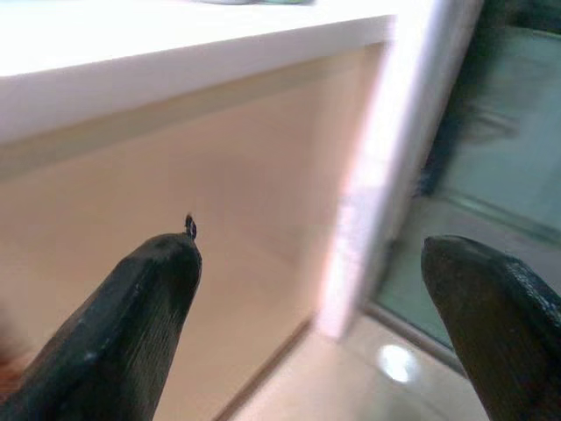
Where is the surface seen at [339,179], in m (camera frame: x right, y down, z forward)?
(0.107, -0.059, 0.689)

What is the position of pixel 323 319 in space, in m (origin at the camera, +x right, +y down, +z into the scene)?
(0.105, 0.287, 0.937)

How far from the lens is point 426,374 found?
2.854 feet

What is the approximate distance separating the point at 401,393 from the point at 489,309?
902mm

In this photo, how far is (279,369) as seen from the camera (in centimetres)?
85.6

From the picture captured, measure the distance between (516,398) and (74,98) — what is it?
0.867 ft

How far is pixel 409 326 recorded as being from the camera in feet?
3.12

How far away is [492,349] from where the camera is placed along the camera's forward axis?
7.2 centimetres

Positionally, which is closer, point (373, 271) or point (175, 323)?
point (175, 323)

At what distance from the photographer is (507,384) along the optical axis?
0.07 meters

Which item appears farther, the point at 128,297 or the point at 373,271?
the point at 373,271

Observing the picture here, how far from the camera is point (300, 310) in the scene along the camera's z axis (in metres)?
0.90

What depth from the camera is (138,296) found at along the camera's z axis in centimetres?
6.6

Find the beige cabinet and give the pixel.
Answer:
(175, 193)

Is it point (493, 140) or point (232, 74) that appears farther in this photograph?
point (493, 140)

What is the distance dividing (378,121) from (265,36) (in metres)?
0.30

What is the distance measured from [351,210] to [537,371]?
661mm

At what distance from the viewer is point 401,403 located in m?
0.83
